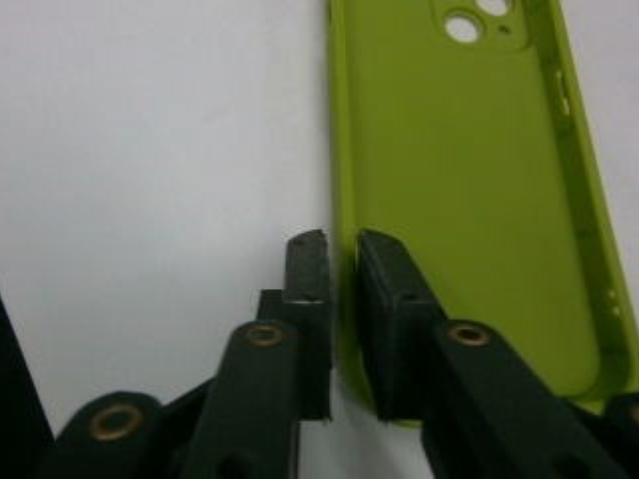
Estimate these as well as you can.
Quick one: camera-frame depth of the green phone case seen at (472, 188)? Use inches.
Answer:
~4.8 in
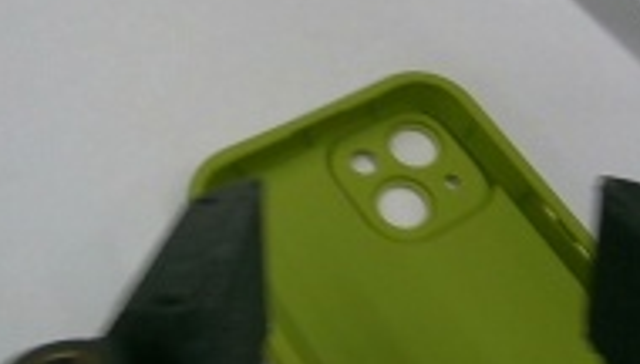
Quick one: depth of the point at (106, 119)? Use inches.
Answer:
~7.4 in
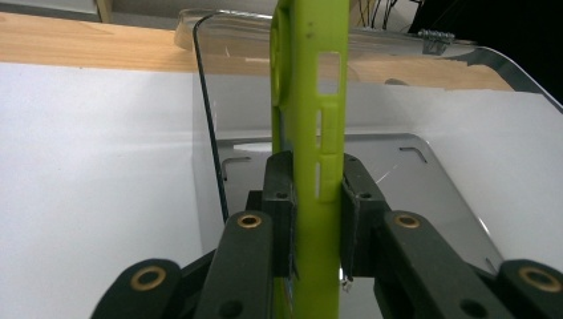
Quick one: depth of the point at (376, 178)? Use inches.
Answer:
~9.5 in
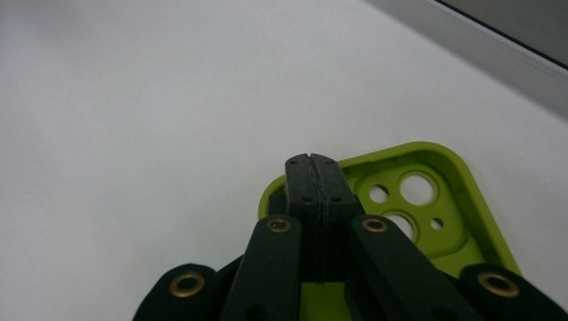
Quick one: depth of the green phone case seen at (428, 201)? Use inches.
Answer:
~4.4 in
